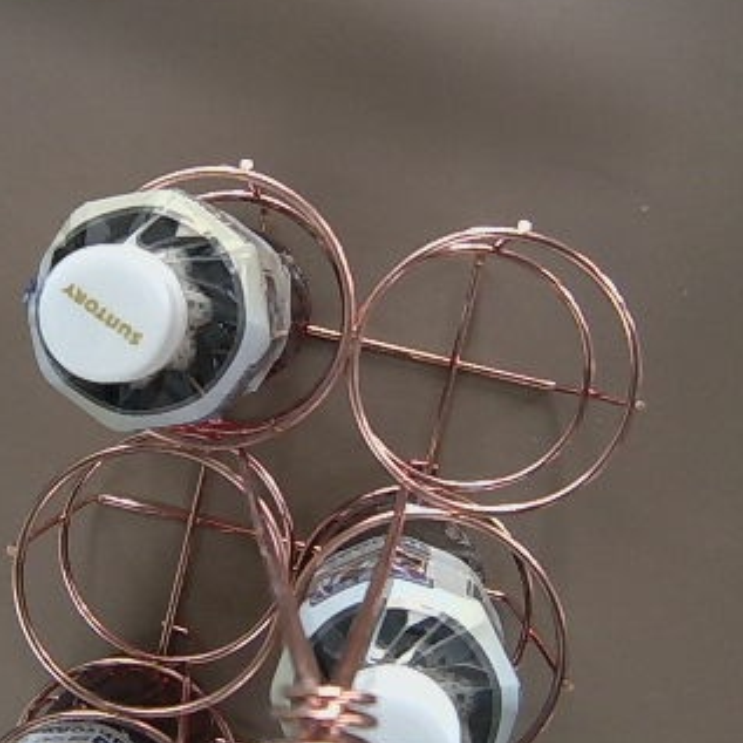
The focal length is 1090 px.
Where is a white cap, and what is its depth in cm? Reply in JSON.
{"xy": [113, 312], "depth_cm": 23.3}
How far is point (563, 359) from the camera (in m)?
0.440
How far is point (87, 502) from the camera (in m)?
0.455
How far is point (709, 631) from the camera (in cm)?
44.1
